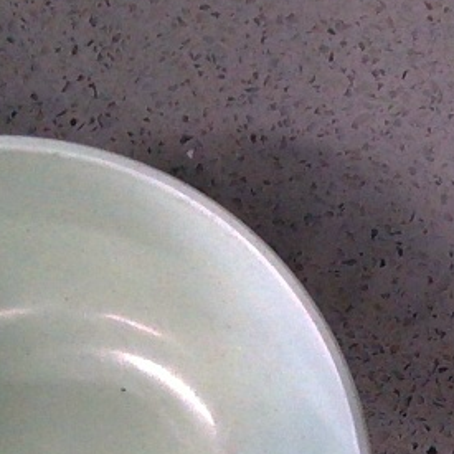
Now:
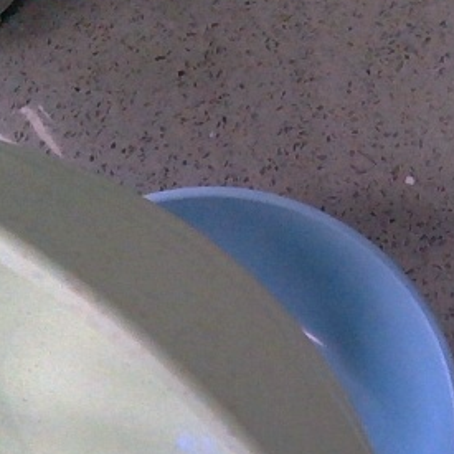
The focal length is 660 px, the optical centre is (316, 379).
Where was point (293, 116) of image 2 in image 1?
out of view
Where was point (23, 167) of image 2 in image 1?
moved
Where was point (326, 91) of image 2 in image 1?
out of view
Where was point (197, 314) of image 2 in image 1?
moved
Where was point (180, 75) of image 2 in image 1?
out of view
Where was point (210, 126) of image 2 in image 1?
out of view
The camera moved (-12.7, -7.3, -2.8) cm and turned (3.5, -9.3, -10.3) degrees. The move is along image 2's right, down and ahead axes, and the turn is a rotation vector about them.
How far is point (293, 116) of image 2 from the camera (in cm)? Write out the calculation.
Match in image 1: out of view, so can't triangulate
Depth ≈ 23.9 cm
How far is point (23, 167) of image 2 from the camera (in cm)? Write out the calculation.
Match in image 1: it moved, so can't triangulate
Depth ≈ 7.1 cm
